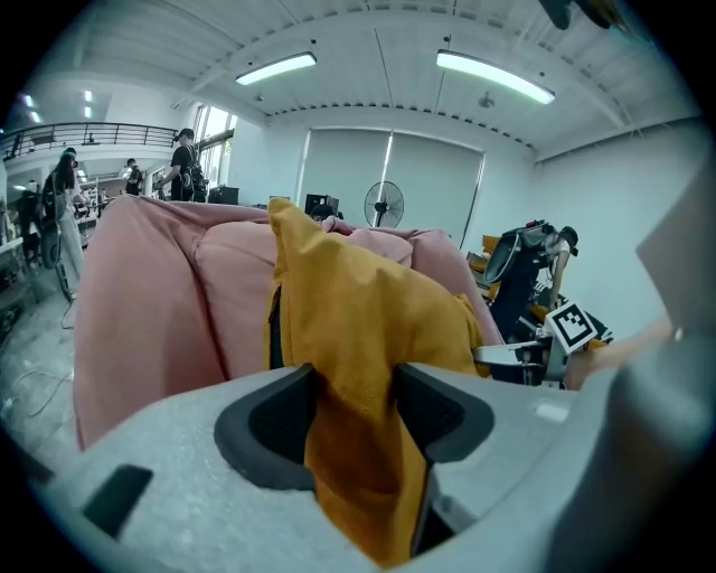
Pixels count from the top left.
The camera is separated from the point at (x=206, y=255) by 15.4 cm.
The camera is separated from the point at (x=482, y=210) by 260.3 cm.
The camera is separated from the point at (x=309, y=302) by 10.2 cm.
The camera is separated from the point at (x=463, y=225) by 286.0 cm.
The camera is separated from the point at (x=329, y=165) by 309.4 cm.
